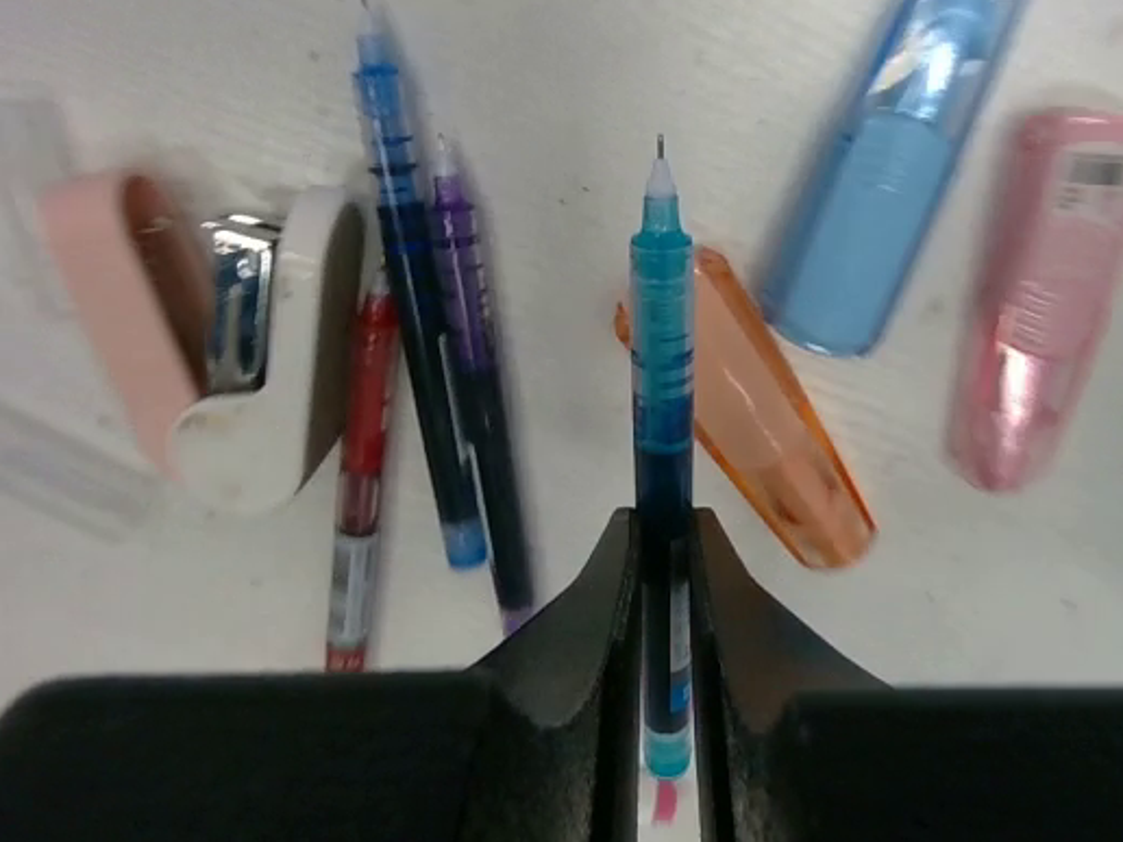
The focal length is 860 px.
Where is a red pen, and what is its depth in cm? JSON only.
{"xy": [377, 327], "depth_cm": 17.6}
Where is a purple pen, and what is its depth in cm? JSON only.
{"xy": [458, 262], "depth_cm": 17.1}
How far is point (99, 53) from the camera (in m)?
0.158
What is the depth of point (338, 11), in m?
0.158
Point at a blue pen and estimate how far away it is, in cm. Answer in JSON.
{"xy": [662, 251], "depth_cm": 11.7}
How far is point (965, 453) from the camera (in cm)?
20.0
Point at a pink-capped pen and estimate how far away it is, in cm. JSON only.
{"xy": [1082, 175], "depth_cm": 16.7}
